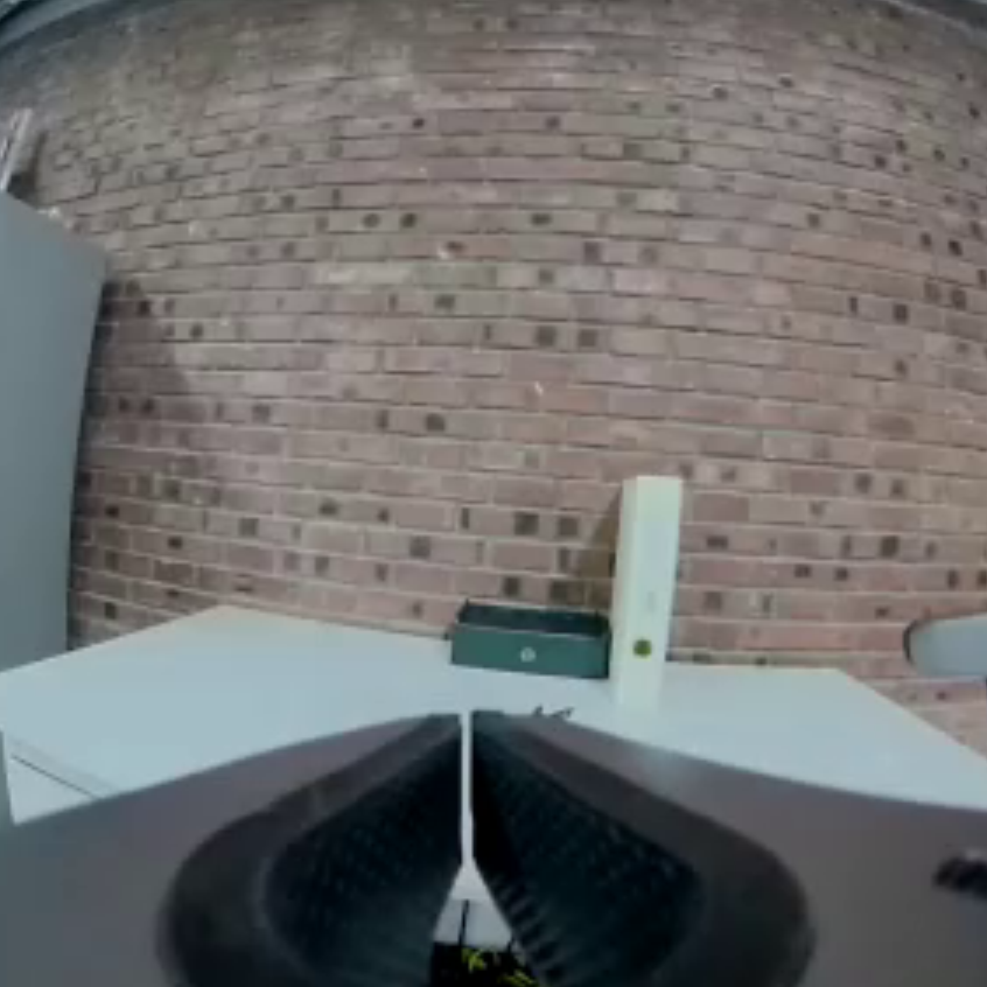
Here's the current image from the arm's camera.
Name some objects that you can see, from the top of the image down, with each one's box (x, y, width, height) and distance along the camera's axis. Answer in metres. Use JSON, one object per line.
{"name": "white tall box", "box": [609, 476, 73, 231], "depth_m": 0.696}
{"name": "dark green box", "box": [452, 602, 157, 77], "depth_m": 0.807}

